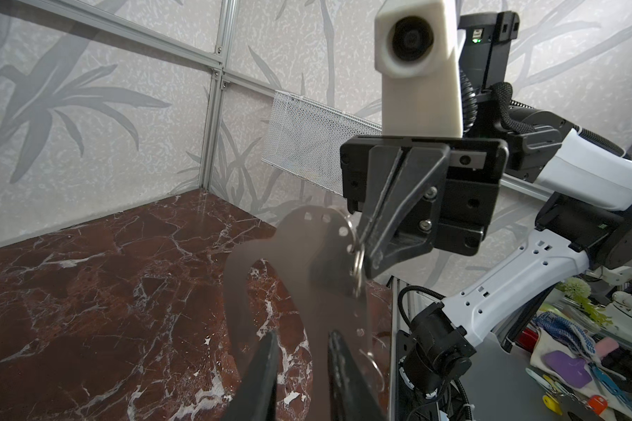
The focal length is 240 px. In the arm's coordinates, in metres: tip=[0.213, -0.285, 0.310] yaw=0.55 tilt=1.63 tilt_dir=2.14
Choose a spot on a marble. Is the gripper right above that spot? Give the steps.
Marble: pixel (97, 329)
Where the gripper would land: below the picture
Offset right in the picture: about -0.234 m
Offset up in the picture: about 0.198 m
Picture right, in the arm's axes = (cos(yaw), sin(yaw)) = (cos(0.55), sin(0.55)) = (0.853, 0.523)
Picture up, in the arm's axes = (-sin(yaw), cos(yaw)) = (-0.523, 0.853)
Move = offset right * picture right + offset up * picture up = -0.234 * (0.853, 0.523) + 0.198 * (-0.523, 0.853) = (-0.303, 0.047) m
Target = tip + move = (0.213, -0.285) + (-0.303, 0.047) = (-0.090, -0.238) m
Distance to move = sqrt((-0.303)^2 + 0.047^2) = 0.307 m
Lined up (within 0.02 m)? 0.307 >= 0.02, so no
